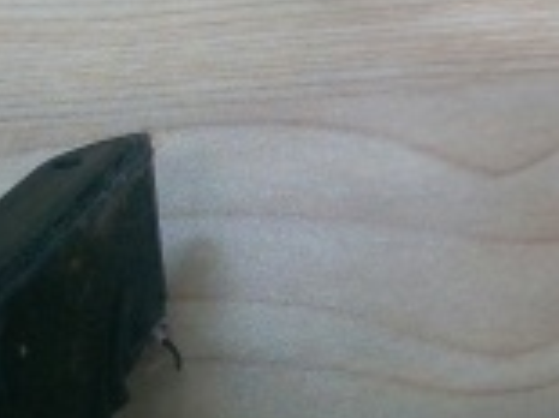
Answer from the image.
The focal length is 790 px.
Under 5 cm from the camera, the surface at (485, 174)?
No.

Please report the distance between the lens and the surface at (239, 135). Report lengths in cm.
11.4 cm.

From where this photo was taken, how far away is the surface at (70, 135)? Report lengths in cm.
11.8 cm.

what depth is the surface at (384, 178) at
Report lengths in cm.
10.8 cm.

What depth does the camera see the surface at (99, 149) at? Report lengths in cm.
8.7 cm.

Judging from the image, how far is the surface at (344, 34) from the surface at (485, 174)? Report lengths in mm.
31 mm.

